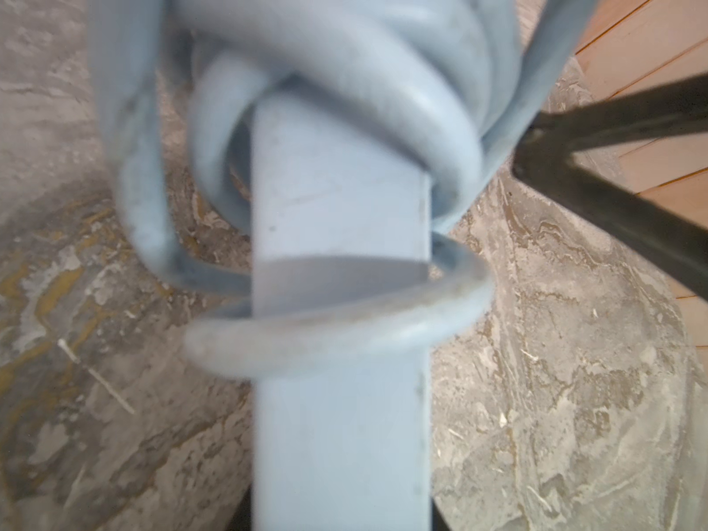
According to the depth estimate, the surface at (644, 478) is 21.7cm from the camera.
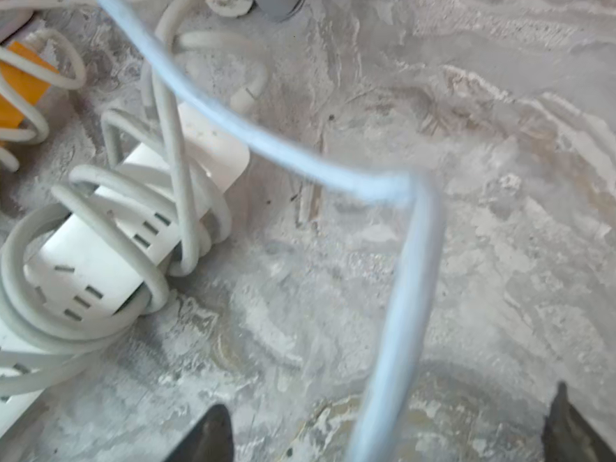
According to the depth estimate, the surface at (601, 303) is 16.3cm from the camera.
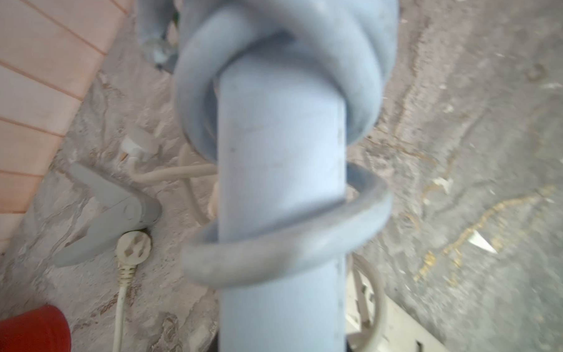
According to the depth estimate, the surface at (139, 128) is 26.3cm from the camera.
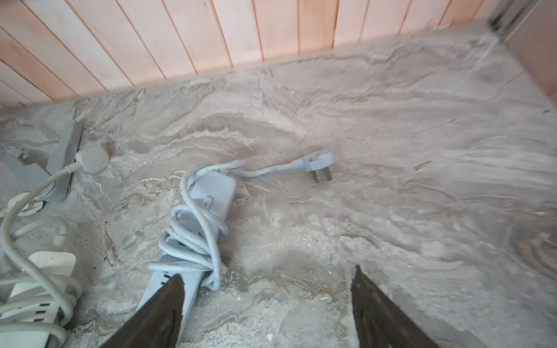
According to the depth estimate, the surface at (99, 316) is 23.8cm from the camera.
